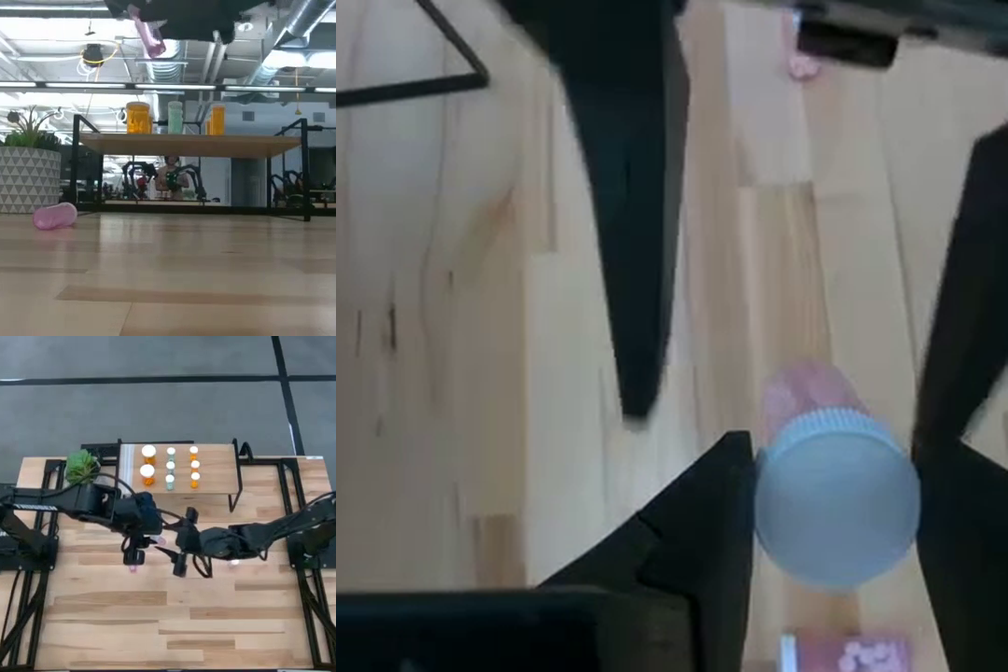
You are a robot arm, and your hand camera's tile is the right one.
Input: What's the straight distance from the spot at x=442, y=124 over to the pink bottle located at x=836, y=497?
Output: roughly 416 millimeters
Input: What's the camera depth reading for the pink bottle located at x=836, y=497?
Output: The depth is 96 millimeters.
Input: Tell me how far it is between the spot at x=753, y=72 and the spot at x=373, y=297.
Output: About 268 millimeters, straight-line.
Input: Report the depth difference of the spot at x=753, y=72 with respect to the spot at x=574, y=44.
Output: About 308 millimeters.
Input: Estimate the distance between the camera and the spot at x=442, y=124.
Output: Close to 442 millimeters.
Input: is the camera less than 580 millimeters away from the spot at x=809, y=315
Return a boolean.
Output: True
Input: What depth would a depth sensor at the camera report for the spot at x=1007, y=512?
Output: I'd say 69 millimeters.
Input: Order the spot at x=1000, y=431 and the spot at x=373, y=297 by distance to the camera: which is closest?
Output: The spot at x=1000, y=431 is nearer the lens.
